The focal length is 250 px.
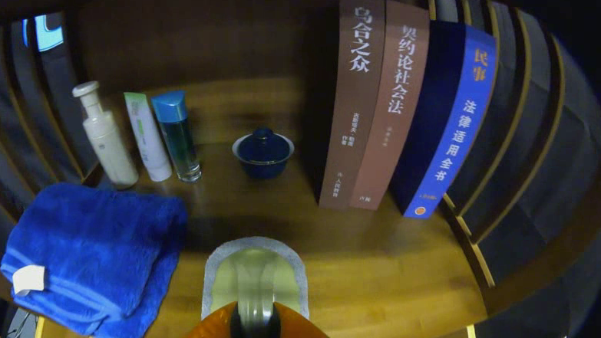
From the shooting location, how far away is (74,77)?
0.238 metres

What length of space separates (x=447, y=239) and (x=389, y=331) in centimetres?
15.3

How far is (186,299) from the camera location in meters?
0.179

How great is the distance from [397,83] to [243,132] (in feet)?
0.863

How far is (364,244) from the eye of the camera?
0.252 m

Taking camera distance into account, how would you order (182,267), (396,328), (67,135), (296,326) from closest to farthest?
(296,326) → (396,328) → (182,267) → (67,135)

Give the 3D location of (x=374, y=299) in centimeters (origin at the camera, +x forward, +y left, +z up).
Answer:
(19.6, -7.5, -13.3)

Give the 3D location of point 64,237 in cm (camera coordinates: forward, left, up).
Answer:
(14.7, 21.6, -6.4)

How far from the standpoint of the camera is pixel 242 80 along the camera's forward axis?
13.07 inches

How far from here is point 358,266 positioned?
22.8 cm

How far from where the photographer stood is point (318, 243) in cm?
25.1

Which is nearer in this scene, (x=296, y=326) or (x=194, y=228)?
(x=296, y=326)

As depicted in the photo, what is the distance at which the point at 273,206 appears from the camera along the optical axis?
29.0 centimetres

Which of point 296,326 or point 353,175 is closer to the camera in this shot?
point 296,326

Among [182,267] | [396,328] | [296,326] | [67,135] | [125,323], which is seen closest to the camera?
[296,326]

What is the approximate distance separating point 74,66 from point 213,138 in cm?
28.3

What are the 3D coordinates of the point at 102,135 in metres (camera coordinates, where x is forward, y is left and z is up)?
(0.239, 0.239, 0.061)

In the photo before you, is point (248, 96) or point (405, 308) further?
point (248, 96)

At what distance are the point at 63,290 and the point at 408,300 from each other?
319 mm

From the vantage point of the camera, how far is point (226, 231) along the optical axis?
9.97 inches

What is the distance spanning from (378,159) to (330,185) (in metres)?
0.061

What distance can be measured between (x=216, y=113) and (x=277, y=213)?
202 millimetres

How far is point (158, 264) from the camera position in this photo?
18.3 centimetres
